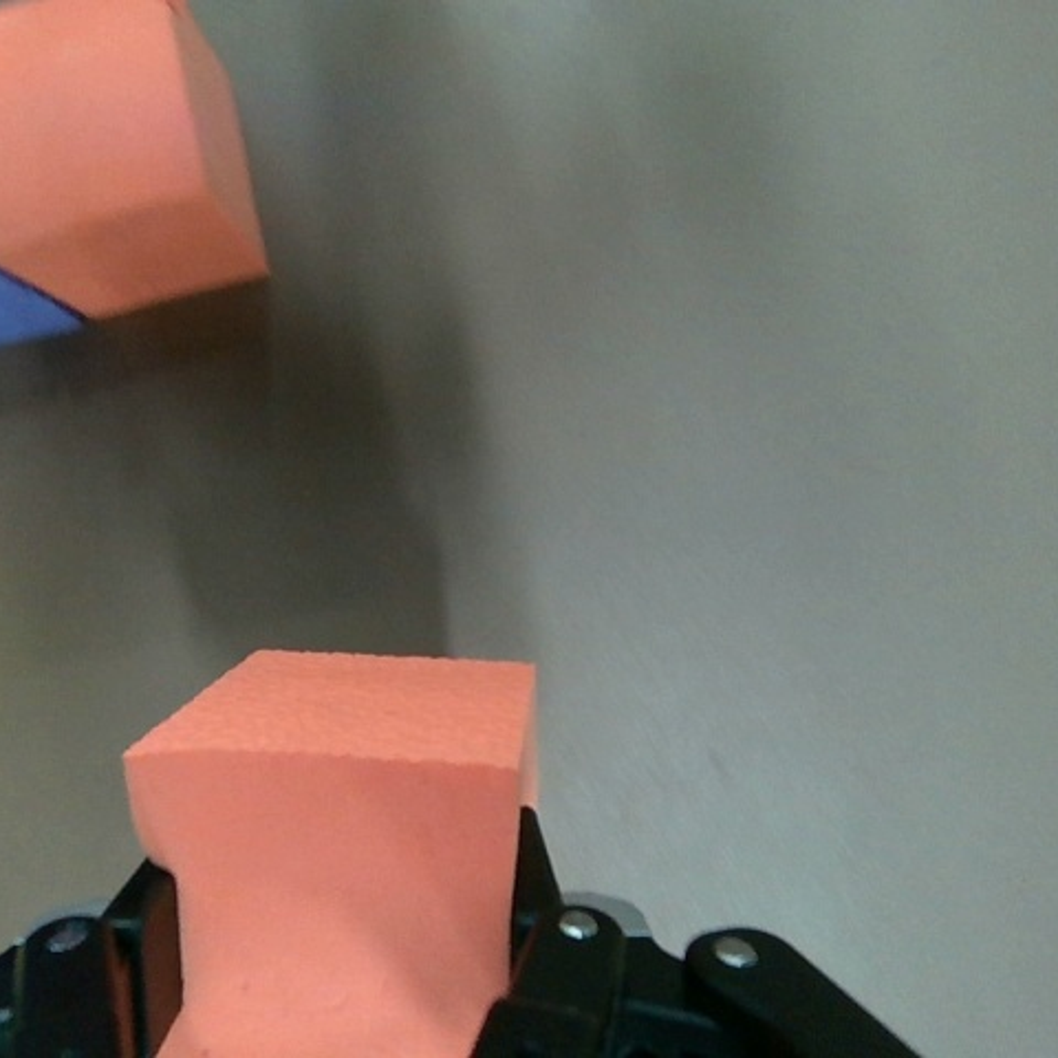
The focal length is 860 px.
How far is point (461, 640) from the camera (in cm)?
25.3
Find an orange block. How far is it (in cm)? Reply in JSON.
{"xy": [325, 803], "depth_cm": 11.8}
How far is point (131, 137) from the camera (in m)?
0.205
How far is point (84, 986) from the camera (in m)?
0.099
